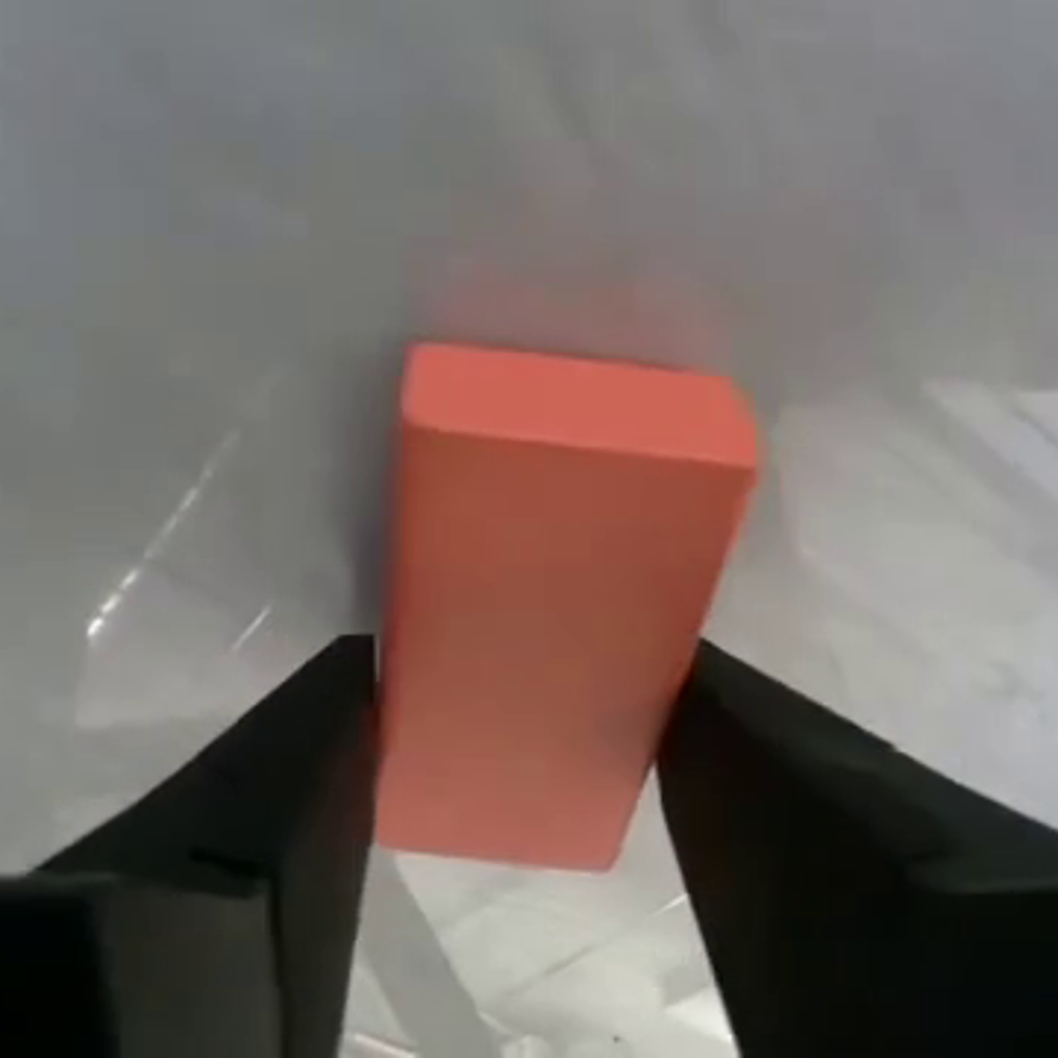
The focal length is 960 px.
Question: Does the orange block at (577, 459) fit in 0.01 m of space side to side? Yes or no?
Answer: No

